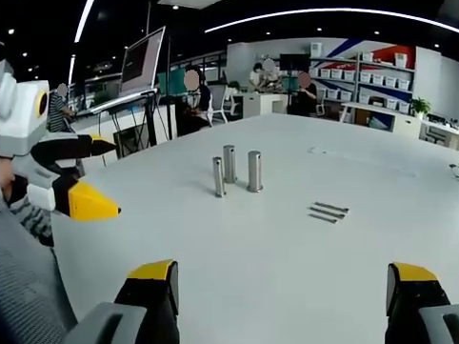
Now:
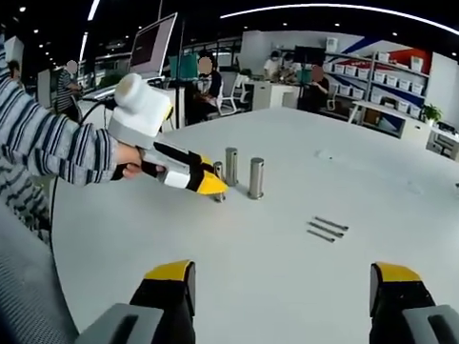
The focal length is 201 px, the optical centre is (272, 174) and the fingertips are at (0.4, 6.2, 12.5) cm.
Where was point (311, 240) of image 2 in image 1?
[313, 223]
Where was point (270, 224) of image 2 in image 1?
[272, 212]
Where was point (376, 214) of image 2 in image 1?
[374, 197]
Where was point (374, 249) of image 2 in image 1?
[378, 230]
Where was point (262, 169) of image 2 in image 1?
[259, 161]
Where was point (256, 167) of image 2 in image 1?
[254, 160]
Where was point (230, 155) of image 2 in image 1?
[228, 152]
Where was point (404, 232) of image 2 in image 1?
[404, 212]
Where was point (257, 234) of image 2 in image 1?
[260, 222]
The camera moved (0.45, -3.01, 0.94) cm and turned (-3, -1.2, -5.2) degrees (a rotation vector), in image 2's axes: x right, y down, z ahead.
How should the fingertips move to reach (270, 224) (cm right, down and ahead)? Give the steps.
Same point in image 1: (272, 212)
Lens distortion: small
With the camera's turn undone = (272, 212) rotated by (3, 1.2, 5.2) degrees = (273, 201)
Parallax in y = 201 - 224 = -23 px
Pixels from centre = 201 - 174 = 27 px
Depth = (focal length * move down - pixels from centre * move ahead) / parallax = (201 * (-3.01) - 27 * 0.94) / (-23) = (-605.01 - 25.38) / (-23) = -630.39 / (-23) = 27.4 cm
Right of the camera = (x - centre x) * depth / focal length = (270 - 272) * 27.4 / 201 = -0.3 cm
Down from the camera = (y - centre y) * depth / focal length = (224 - 174) * 27.4 / 201 = 6.8 cm
From the fingertips = (right, down, depth) - fingertips = (-0.3, 6.8, 27.4) - (0.4, 6.2, 12.5) = (-0.7, 0.6, 14.9) cm
Between the fingers? no
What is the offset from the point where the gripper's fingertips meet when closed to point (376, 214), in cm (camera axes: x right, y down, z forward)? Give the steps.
Same point in image 1: (374, 197)
Lens distortion: too large to triangulate
Depth by eye ≈ 30.7 cm
Right of the camera ≈ 17.8 cm
Down from the camera ≈ 6.9 cm
From the fingertips = (right, down, depth) - fingertips = (17.8, 6.9, 30.7) - (0.4, 6.2, 12.5) = (17.4, 0.7, 18.2) cm
Between the fingers? no
